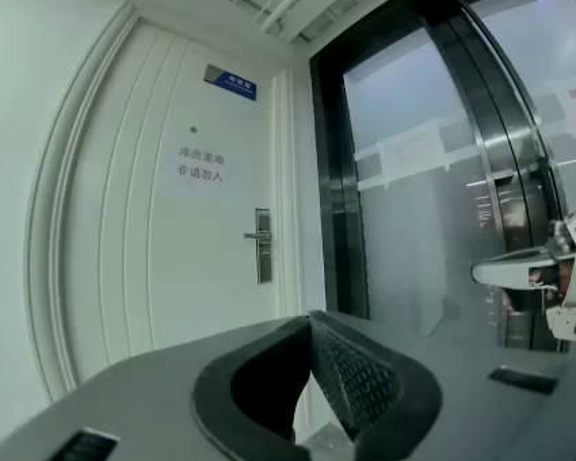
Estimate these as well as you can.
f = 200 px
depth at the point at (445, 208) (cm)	74.5
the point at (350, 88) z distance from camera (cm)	117.9
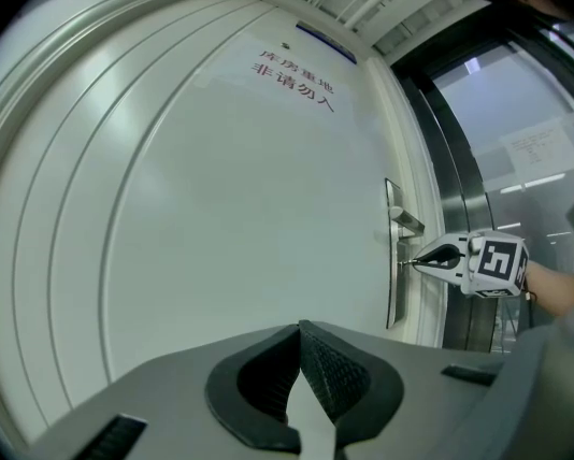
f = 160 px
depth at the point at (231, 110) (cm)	20.0
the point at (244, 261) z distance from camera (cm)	17.2
